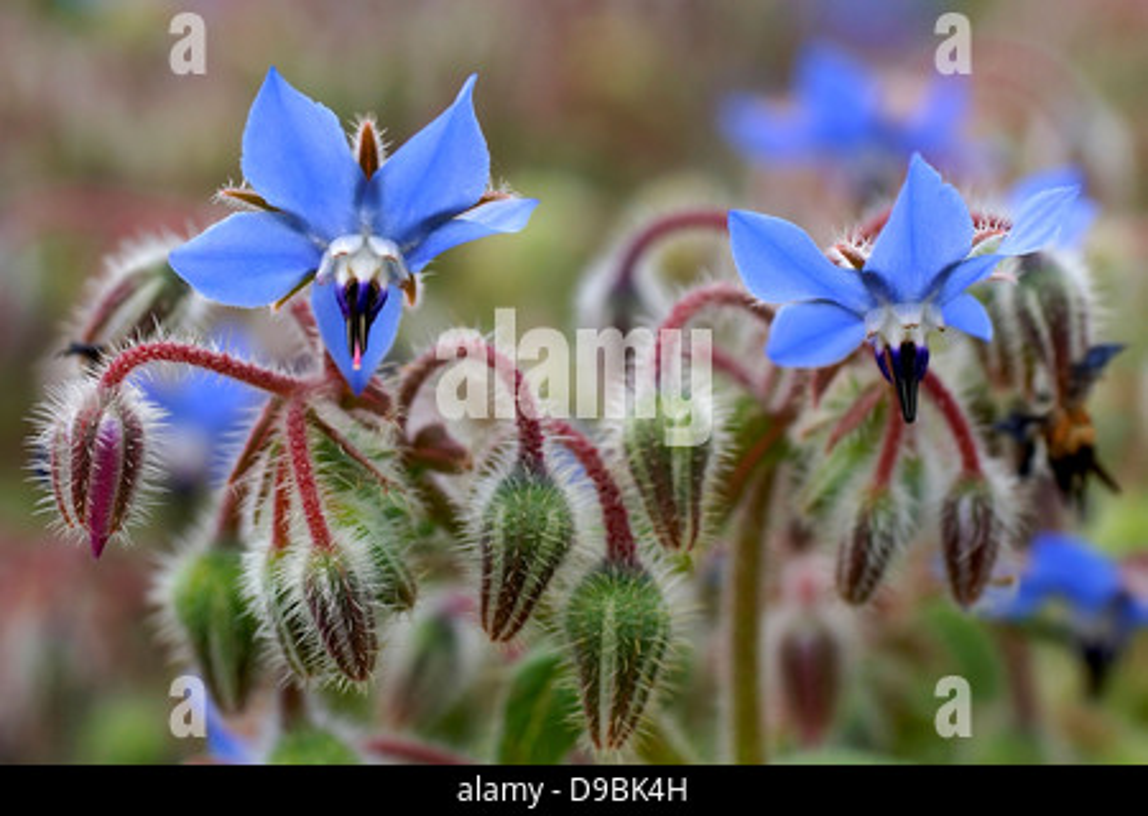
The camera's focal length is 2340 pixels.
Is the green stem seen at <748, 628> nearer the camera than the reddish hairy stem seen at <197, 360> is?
Nope
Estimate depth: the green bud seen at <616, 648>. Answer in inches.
6.6
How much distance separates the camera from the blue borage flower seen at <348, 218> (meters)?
0.164
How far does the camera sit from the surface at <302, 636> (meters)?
0.164
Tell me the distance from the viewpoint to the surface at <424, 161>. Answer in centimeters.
16.1
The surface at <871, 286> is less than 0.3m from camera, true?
Yep
